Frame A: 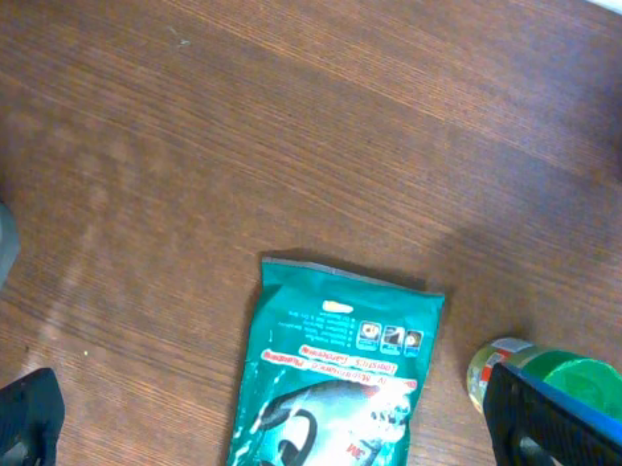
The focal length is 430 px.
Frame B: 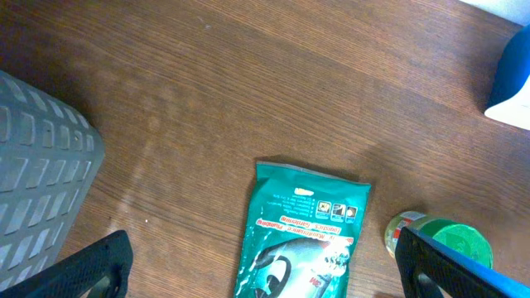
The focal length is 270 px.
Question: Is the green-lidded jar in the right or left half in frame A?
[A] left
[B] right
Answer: [B] right

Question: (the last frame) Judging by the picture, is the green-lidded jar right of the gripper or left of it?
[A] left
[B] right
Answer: [B] right

